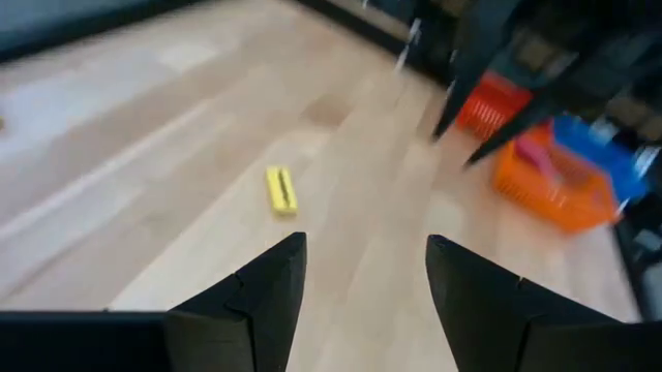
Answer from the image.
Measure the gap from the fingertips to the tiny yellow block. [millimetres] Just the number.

223

